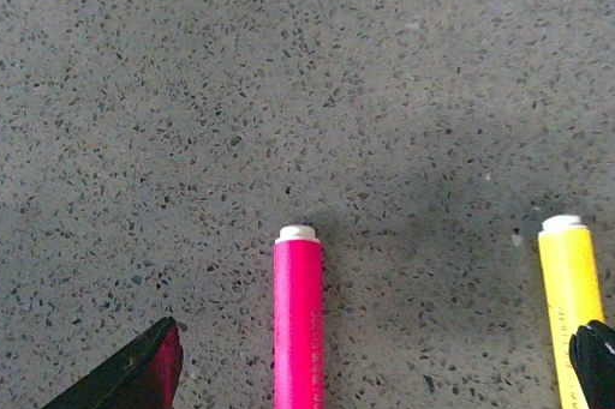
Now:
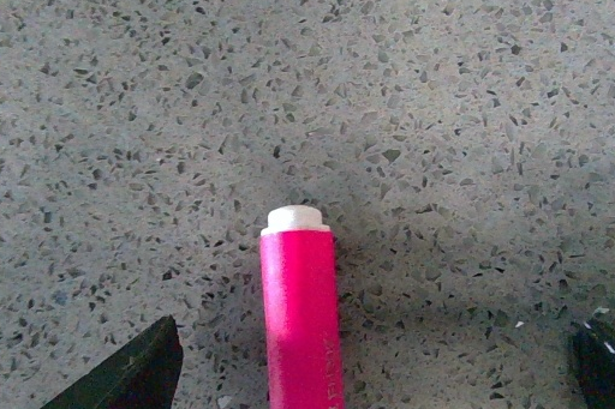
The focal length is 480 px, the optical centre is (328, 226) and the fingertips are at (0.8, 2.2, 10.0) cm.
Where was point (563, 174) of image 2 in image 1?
[475, 213]
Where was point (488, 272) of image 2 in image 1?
[422, 276]
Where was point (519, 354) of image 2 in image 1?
[440, 330]
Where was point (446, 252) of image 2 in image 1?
[396, 261]
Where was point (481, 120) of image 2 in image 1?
[423, 176]
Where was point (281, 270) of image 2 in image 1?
[287, 267]
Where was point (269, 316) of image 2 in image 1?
[278, 296]
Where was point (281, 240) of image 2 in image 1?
[288, 246]
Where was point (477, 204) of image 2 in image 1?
[418, 230]
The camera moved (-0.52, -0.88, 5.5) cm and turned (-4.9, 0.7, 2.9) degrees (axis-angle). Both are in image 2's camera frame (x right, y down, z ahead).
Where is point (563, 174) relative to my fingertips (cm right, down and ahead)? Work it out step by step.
Same point in image 1: (475, 213)
Lens distortion: small
Corrected for the turn = (475, 213) rotated by (4.9, -0.7, -2.9) degrees = (468, 165)
Disparity in x = 468 - 563 = -95 px
Pixels from centre = 468 - 328 = 140 px
Depth = (focal length * move right - pixels from centre * move ahead) / disparity = (480 * (-0.52) - 140 * 5.5) / (-95) = (-249.6 - 770) / (-95) = -1019.6 / (-95) = 10.7 cm
Right of the camera = (x - centre x) * depth / focal length = (563 - 328) * 10.7 / 480 = 5.2 cm
Down from the camera = (y - centre y) * depth / focal length = (174 - 226) * 10.7 / 480 = -1.2 cm
From the fingertips = (right, down, depth) - fingertips = (5.2, -1.2, 10.7) - (0.8, 2.2, 10.0) = (4.4, -3.4, 0.7) cm
Between the fingers? no
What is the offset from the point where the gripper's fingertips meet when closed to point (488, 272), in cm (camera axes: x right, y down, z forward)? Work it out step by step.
Same point in image 1: (422, 276)
Lens distortion: small
Corrected for the turn = (422, 276) rotated by (4.9, -0.7, -2.9) degrees = (417, 230)
Disparity in x = 417 - 488 = -71 px
Pixels from centre = 417 - 328 = 89 px
Depth = (focal length * move right - pixels from centre * move ahead) / disparity = (480 * (-0.52) - 89 * 5.5) / (-71) = (-249.6 - 489.5) / (-71) = -739.1 / (-71) = 10.4 cm
Right of the camera = (x - centre x) * depth / focal length = (488 - 328) * 10.4 / 480 = 3.5 cm
Down from the camera = (y - centre y) * depth / focal length = (272 - 226) * 10.4 / 480 = 1.0 cm
From the fingertips = (right, down, depth) - fingertips = (3.5, 1.0, 10.4) - (0.8, 2.2, 10.0) = (2.7, -1.2, 0.4) cm
Between the fingers? maybe
